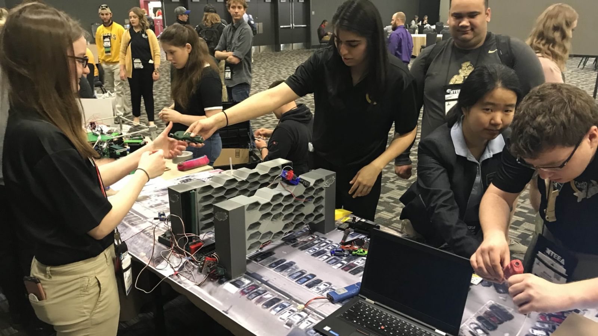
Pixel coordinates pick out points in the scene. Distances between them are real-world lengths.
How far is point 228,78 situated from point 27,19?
3.62 meters

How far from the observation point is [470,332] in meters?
1.07

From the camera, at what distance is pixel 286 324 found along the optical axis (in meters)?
1.12

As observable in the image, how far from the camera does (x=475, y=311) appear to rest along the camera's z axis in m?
1.15

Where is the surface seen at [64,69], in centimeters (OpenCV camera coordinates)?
(-61, -26, 108)

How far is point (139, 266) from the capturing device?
5.19ft

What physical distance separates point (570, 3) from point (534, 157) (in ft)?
9.38

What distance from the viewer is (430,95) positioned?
6.25 ft

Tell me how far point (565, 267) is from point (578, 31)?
9.71ft

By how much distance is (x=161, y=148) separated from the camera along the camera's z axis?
1.61 m

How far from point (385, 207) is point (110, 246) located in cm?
243

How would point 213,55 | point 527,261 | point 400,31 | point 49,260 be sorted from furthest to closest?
point 400,31, point 213,55, point 527,261, point 49,260

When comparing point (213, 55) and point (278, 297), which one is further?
point (213, 55)

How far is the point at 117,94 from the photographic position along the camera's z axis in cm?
577

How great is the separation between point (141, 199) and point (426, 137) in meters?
1.33

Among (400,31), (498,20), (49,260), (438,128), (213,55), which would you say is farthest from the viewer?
(400,31)

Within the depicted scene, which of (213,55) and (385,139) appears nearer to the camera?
(385,139)

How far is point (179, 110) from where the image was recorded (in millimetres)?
2555

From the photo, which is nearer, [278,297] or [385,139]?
[278,297]

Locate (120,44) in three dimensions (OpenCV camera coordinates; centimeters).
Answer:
(-235, -162, 546)

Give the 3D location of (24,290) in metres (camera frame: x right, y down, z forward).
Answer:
(-1.28, 0.57, 1.94)

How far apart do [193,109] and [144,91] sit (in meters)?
3.03

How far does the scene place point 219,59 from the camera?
470cm
